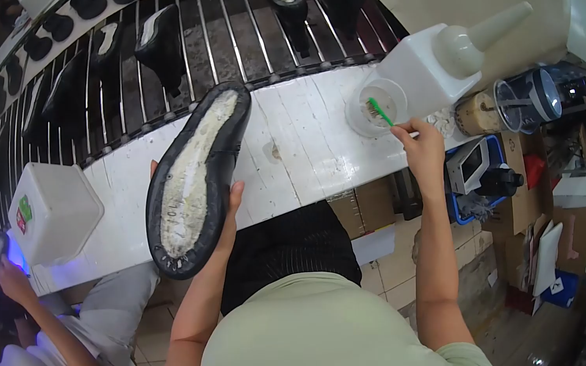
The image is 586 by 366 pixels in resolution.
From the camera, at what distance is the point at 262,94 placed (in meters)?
0.423

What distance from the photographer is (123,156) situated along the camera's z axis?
386 millimetres

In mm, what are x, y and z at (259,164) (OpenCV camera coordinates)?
(-58, -32, 418)

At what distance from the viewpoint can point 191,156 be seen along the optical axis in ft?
0.776

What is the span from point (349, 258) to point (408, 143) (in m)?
0.291

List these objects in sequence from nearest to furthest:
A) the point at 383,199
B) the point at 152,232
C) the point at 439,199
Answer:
the point at 152,232 < the point at 439,199 < the point at 383,199

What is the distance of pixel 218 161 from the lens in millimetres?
253

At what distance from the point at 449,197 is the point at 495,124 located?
0.939 ft

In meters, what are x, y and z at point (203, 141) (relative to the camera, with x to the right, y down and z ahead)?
(-0.098, -0.046, 0.250)

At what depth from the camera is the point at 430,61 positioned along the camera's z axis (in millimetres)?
300

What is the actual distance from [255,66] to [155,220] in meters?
0.563

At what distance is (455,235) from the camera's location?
4.261 ft

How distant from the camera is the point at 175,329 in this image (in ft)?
0.983

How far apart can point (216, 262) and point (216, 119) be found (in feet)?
0.621

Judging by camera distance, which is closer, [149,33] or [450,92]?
[450,92]

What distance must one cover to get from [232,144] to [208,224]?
0.102 metres

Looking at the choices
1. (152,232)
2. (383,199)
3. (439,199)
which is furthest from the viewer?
(383,199)

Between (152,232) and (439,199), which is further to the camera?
(439,199)

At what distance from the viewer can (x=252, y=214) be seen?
412mm

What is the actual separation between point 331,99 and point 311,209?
0.817ft

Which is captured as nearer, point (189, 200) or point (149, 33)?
point (189, 200)

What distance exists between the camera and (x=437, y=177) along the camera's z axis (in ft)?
0.998

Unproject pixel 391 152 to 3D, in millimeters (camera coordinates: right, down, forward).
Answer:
(194, -62, 444)
